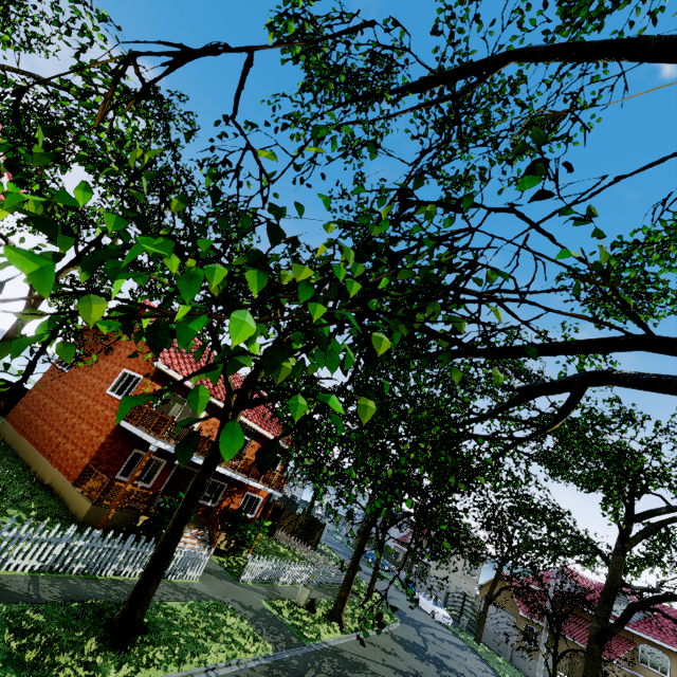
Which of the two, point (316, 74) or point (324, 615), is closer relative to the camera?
point (316, 74)

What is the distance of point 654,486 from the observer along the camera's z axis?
40.7ft

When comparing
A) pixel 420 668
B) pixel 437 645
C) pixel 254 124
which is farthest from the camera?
pixel 437 645

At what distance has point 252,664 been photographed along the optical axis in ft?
32.8

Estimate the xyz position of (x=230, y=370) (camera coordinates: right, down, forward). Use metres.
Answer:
(-0.38, 0.11, 1.20)

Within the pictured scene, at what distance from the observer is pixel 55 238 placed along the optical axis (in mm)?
1102

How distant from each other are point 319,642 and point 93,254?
17.9m

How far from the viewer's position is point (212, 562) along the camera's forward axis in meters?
16.0

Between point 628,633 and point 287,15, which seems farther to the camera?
point 628,633

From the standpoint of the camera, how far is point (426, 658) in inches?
730

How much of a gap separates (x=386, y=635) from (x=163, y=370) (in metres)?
19.1

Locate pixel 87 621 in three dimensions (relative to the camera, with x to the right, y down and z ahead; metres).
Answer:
(-5.93, 6.68, 7.99)

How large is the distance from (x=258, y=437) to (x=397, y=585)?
30.0m

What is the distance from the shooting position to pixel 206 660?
9.12 m

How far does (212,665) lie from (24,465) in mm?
13717

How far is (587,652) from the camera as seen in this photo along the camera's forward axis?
12016mm

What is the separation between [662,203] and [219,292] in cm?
753

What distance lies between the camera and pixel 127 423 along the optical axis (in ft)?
49.5

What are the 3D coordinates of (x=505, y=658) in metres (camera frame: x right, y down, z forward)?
(13.97, 26.84, 28.39)

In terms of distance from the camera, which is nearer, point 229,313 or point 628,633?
point 229,313

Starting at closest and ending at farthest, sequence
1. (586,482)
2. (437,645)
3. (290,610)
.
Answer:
1. (290,610)
2. (586,482)
3. (437,645)

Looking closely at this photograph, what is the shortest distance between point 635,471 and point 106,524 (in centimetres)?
1940

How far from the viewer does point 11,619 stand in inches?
280
